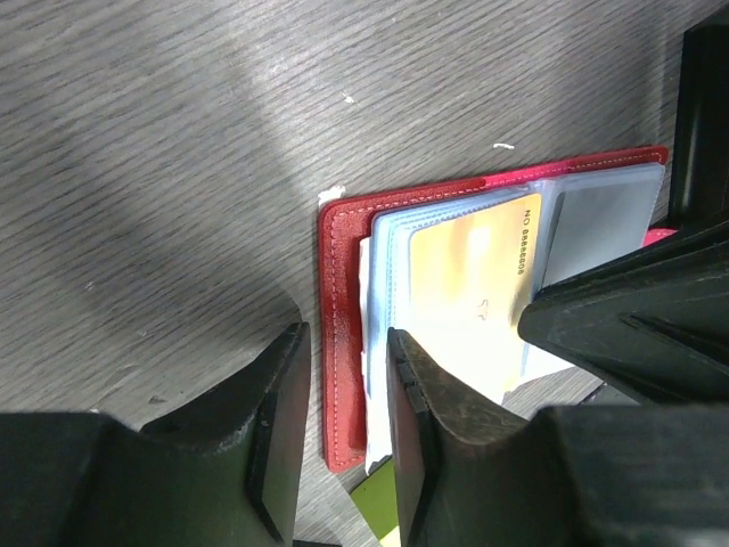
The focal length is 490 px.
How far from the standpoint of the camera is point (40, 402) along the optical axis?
0.385ft

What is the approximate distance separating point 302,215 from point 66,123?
59 millimetres

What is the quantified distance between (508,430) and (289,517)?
0.186ft

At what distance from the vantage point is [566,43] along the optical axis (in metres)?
0.158

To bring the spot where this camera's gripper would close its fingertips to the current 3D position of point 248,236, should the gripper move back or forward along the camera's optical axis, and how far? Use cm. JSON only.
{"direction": "back", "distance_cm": 2.1}

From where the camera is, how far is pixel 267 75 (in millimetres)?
114

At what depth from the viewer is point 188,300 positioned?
0.127m

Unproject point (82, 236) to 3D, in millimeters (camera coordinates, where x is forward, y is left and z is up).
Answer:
(107, 62, 8)

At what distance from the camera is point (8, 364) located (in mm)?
110

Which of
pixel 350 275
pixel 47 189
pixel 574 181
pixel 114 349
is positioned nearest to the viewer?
pixel 47 189

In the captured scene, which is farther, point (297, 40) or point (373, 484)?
point (373, 484)

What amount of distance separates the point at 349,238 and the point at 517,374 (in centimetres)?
10.8

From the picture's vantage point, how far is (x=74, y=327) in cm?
11.4

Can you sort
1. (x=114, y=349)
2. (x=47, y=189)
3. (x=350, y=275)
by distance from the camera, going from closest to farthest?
(x=47, y=189), (x=114, y=349), (x=350, y=275)

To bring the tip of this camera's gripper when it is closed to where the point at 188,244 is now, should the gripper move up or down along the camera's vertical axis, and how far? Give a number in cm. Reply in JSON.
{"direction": "up", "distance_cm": 2.6}

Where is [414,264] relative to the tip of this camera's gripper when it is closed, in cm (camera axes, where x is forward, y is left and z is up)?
(0.2, -2.1, 2.1)

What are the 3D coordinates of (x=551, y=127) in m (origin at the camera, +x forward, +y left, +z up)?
(0.171, -0.065, 0.051)

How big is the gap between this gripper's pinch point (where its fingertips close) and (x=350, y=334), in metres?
0.008

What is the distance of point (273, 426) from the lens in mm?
80

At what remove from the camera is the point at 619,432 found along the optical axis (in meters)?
0.034

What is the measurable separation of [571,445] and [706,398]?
6.04 inches

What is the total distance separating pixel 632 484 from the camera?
3.1 centimetres

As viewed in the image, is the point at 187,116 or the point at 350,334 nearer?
the point at 187,116

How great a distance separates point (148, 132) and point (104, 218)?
0.021m

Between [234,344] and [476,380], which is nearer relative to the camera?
[234,344]

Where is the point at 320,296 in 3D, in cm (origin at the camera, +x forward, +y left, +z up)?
(14.9, 1.3, -0.7)

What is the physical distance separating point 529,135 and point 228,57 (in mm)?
104
